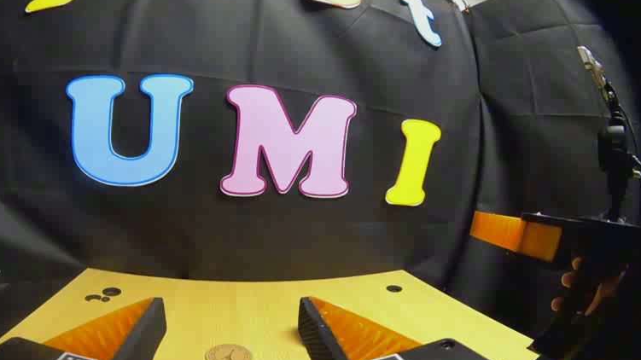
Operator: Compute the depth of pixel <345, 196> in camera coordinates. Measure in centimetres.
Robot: roughly 79.2 centimetres
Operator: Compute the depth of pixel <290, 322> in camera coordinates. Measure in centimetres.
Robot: roughly 57.0 centimetres
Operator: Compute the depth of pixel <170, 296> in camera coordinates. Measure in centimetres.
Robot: roughly 55.9 centimetres
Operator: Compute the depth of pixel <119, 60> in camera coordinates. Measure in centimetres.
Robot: roughly 48.6 centimetres
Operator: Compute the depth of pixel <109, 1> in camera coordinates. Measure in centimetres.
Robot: roughly 43.1 centimetres
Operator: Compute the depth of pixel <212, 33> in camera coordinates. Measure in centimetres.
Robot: roughly 58.1 centimetres
